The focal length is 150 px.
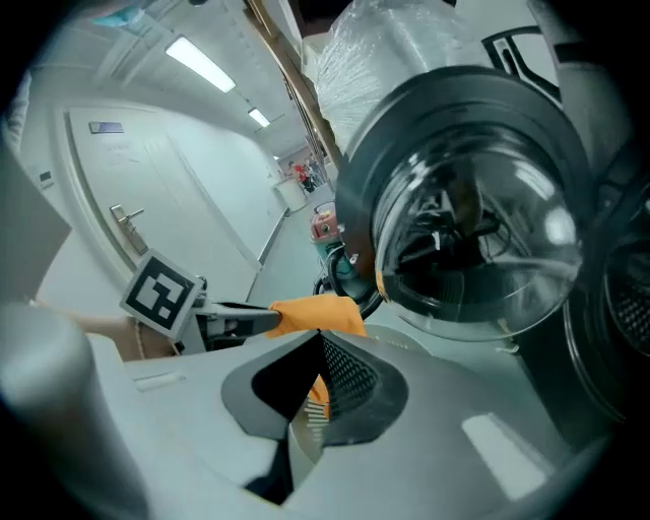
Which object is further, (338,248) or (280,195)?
(280,195)

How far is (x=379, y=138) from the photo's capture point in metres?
0.160

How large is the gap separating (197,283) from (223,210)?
67.13 inches

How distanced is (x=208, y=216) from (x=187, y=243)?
40.7 cm

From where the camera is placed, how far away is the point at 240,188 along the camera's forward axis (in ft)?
6.337

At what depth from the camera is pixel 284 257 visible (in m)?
1.673

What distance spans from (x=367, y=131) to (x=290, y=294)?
107.4 cm

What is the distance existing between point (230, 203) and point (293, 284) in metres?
1.270

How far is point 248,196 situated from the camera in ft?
6.821

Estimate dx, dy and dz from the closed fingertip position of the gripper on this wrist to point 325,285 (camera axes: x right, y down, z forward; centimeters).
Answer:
(1.5, 12.7, 82.1)

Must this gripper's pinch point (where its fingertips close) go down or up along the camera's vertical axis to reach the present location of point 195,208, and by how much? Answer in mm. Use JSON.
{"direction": "up", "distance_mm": 461}

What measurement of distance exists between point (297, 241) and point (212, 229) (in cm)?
96.0

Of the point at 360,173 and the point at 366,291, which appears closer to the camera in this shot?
the point at 360,173

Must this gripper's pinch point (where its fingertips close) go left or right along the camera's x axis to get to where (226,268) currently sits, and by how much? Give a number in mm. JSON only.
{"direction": "left", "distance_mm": 845}

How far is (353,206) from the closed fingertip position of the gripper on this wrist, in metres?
0.205

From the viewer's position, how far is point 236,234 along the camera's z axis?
1.445m

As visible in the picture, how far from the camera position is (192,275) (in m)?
0.122

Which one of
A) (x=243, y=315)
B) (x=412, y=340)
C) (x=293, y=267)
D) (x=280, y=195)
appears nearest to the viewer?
(x=243, y=315)

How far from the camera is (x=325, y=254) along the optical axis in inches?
31.43

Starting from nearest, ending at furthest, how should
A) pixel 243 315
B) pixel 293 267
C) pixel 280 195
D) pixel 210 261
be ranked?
1. pixel 243 315
2. pixel 210 261
3. pixel 293 267
4. pixel 280 195

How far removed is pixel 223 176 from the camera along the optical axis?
1.619 m

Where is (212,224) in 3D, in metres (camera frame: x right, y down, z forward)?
(-1.019, -0.290, 1.212)

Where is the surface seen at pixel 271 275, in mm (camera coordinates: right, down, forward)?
(-521, 191, 1472)

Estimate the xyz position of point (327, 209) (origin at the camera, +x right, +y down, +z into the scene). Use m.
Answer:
(0.018, -0.246, 0.784)

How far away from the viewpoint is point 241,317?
0.529ft

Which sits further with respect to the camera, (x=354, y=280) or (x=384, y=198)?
(x=354, y=280)

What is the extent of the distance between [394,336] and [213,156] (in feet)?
7.969
